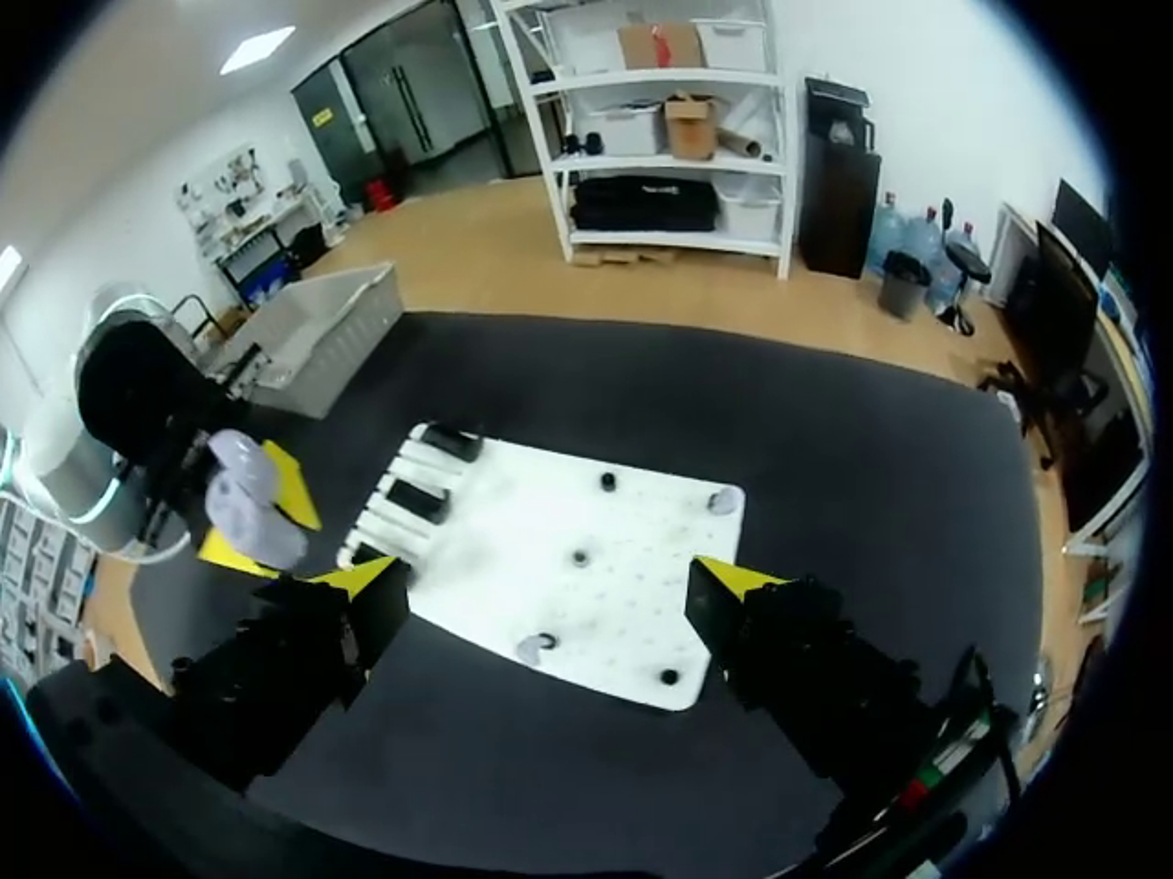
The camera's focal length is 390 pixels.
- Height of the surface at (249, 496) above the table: 18.3 cm.
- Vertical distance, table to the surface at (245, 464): 19.0 cm.
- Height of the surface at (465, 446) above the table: 2.2 cm.
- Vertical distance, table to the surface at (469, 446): 2.2 cm.
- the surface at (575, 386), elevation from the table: 0.0 cm.
